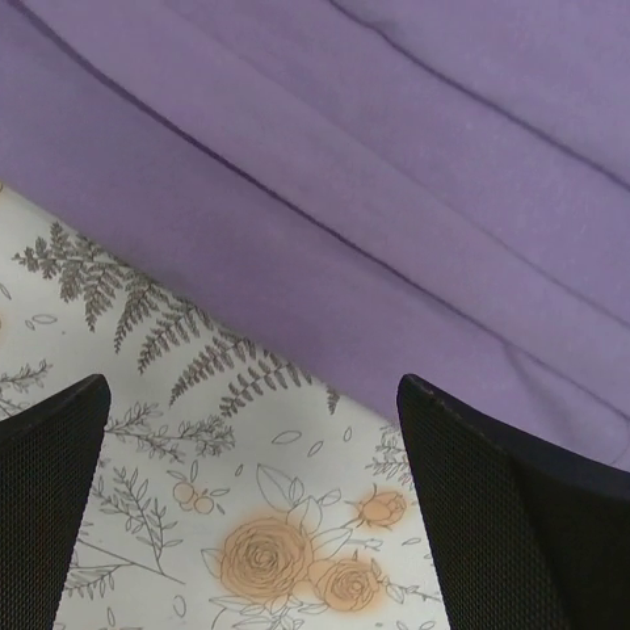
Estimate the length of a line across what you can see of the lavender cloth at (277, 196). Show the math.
Physical size ≈ 12.2 cm
Edges: (209, 307), (378, 35)
Size in the image = √((378 − 209)² + (307 − 35)²) = 320 px
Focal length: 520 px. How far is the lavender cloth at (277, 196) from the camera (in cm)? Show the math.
Distance = focal length × physical size ÷ size in the image = 520 × 12.2 ÷ 320 = 19.8 cm
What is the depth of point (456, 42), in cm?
19.6
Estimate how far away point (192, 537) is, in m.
0.222
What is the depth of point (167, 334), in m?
0.207
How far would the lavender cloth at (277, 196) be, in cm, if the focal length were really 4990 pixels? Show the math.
Distance = focal length × physical size ÷ size in the image = 4990 × 12.2 ÷ 320 = 190.2 cm
